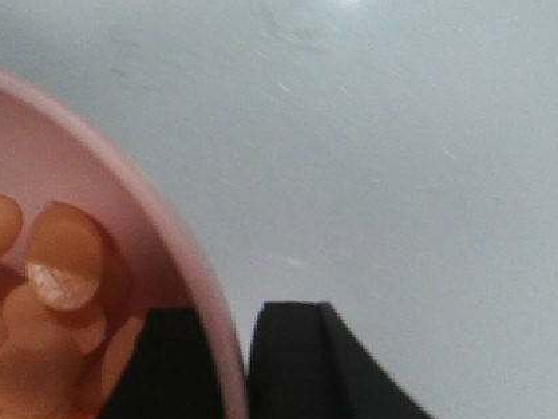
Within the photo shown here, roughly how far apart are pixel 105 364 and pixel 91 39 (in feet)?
0.677

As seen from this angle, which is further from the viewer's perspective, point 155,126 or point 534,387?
point 155,126

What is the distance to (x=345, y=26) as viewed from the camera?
0.285m

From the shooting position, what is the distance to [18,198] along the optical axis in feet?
0.474

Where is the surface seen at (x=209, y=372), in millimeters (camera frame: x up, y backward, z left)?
(-23, -94, 10)

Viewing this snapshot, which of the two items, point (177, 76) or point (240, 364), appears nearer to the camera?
point (240, 364)

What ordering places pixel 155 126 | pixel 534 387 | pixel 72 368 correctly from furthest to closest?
1. pixel 155 126
2. pixel 534 387
3. pixel 72 368

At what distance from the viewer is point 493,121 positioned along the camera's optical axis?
10.57 inches

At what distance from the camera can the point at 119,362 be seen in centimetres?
14.0

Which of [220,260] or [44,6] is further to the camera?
[44,6]

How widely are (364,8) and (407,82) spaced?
0.038m

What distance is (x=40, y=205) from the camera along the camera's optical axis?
14.6 cm

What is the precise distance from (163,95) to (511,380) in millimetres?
183

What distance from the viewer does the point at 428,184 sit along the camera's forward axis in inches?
10.59

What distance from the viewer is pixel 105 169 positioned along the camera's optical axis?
0.918 ft

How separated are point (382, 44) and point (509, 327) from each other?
0.403 feet

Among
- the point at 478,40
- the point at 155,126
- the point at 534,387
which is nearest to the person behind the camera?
the point at 534,387

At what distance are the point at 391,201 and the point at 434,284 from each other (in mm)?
36

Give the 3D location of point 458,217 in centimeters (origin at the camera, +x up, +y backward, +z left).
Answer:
(-0.3, -26.5, -7.0)

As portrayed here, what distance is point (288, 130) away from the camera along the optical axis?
28.3cm

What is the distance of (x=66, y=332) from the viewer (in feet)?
0.485

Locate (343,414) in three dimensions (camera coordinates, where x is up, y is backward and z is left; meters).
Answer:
(-0.026, -0.087, -0.008)

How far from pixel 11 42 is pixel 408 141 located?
7.74 inches
